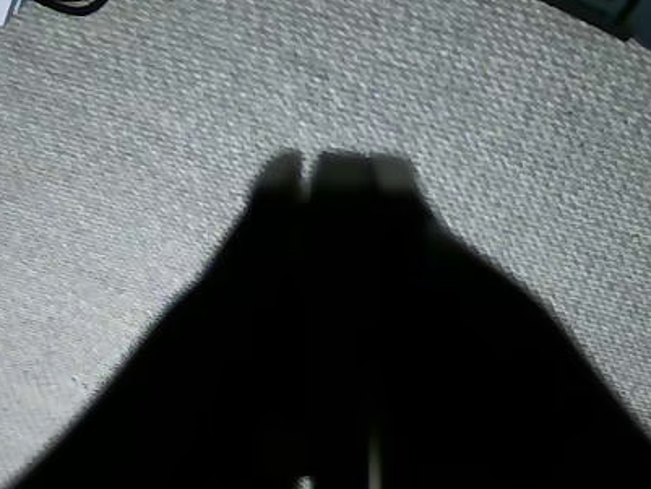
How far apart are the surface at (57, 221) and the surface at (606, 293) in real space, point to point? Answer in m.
0.514
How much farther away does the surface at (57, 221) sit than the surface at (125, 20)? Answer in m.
0.156
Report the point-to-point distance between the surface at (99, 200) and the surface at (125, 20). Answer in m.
0.192
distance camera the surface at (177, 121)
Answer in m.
0.755
